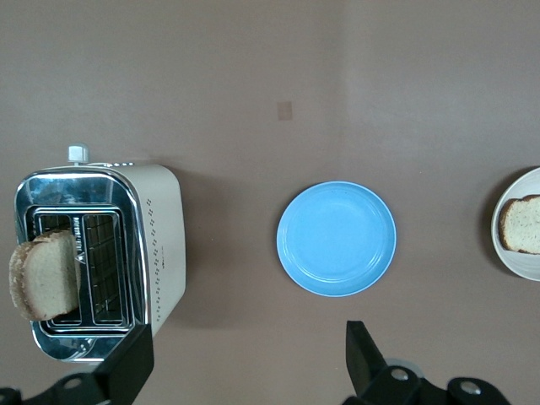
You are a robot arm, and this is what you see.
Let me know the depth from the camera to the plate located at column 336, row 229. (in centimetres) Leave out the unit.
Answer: 55.7
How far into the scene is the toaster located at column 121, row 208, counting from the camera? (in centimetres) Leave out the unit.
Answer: 37.9
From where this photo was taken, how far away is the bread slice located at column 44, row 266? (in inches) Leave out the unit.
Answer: 14.5
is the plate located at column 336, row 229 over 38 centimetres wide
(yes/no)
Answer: no
